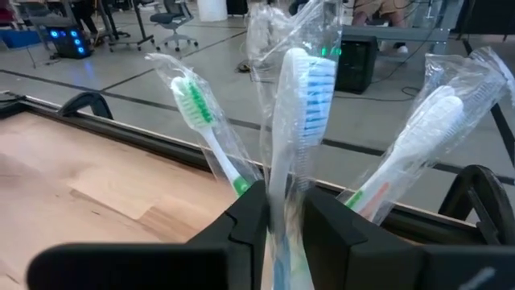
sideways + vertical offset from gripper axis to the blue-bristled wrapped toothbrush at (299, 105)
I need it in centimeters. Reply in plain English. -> Move the gripper 0.3 centimeters to the right and 3.8 centimeters up.
